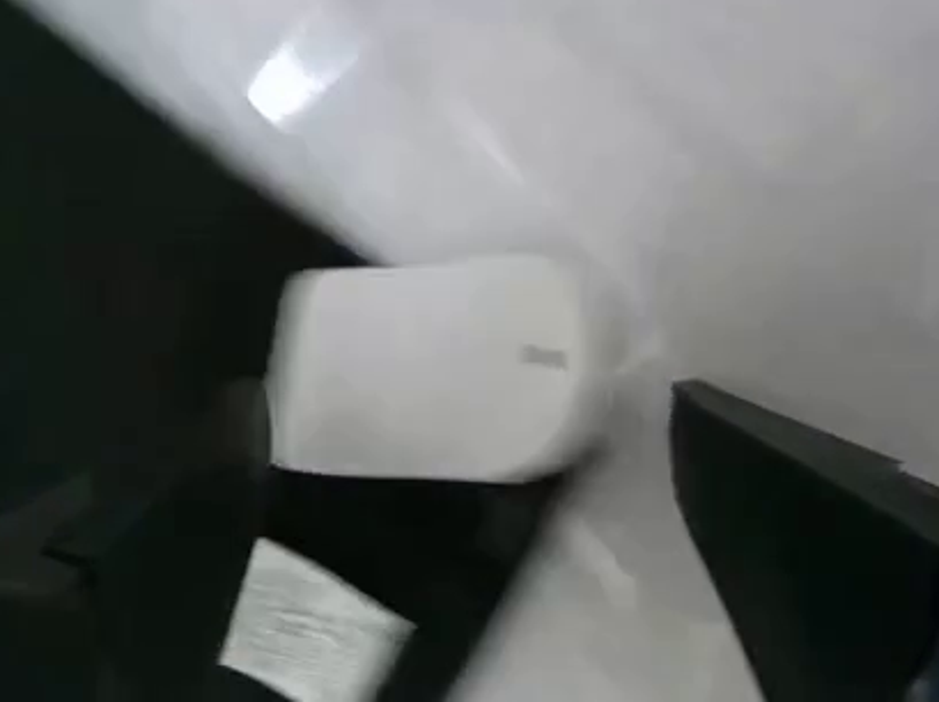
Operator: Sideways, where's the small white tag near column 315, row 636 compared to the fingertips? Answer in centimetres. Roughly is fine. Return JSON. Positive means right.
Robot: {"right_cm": -3}
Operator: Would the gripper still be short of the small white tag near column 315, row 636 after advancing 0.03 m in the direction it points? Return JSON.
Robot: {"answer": false}
